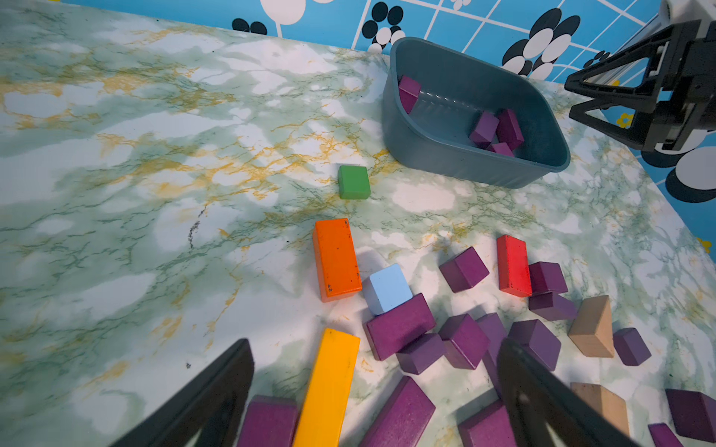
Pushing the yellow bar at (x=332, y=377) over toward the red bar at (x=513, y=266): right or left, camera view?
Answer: right
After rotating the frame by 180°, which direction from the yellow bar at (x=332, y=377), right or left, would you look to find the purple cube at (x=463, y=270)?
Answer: left
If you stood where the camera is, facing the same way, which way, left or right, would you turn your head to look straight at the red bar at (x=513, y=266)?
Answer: right
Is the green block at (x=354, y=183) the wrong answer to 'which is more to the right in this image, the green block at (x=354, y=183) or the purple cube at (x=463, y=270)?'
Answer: yes
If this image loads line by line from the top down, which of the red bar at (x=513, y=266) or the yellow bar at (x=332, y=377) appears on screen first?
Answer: the red bar
